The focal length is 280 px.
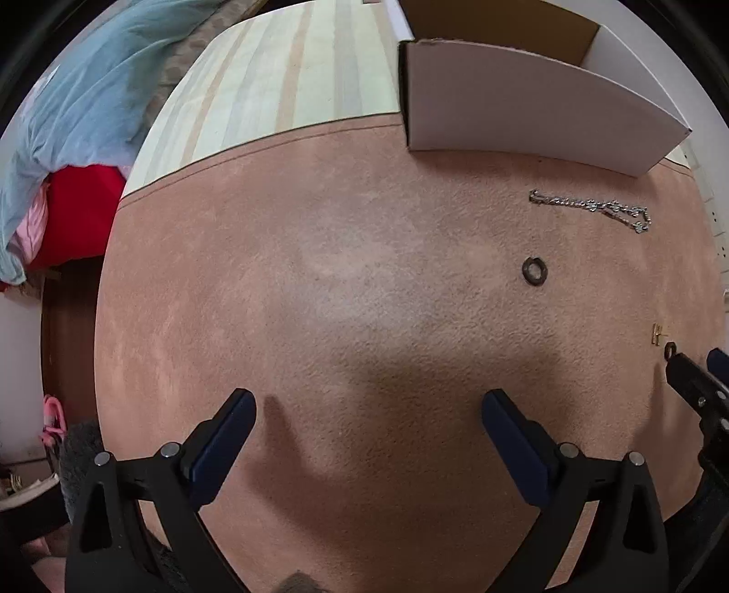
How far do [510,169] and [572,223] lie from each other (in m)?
0.044

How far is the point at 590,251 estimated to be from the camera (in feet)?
0.364

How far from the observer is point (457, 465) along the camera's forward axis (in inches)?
4.26

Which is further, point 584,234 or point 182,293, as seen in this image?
point 182,293

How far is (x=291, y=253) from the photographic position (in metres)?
0.130

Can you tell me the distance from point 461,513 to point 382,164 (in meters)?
0.180

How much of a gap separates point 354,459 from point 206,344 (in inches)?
3.73

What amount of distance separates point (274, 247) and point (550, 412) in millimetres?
157

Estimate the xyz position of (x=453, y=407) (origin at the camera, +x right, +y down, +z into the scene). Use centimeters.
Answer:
(3.8, 4.2, 11.2)

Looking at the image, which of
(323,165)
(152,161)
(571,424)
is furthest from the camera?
(152,161)

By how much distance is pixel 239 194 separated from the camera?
0.459ft

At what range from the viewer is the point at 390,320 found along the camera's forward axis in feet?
0.395

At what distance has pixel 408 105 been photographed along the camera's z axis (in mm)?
95

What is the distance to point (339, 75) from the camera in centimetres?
14.6

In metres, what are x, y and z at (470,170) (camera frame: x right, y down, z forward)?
(0.054, -0.071, 0.124)

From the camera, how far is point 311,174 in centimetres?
13.5

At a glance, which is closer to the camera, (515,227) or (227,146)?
(515,227)

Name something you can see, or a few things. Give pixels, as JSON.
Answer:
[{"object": "bracelet", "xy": [592, 205]}, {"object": "ring", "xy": [534, 269]}]
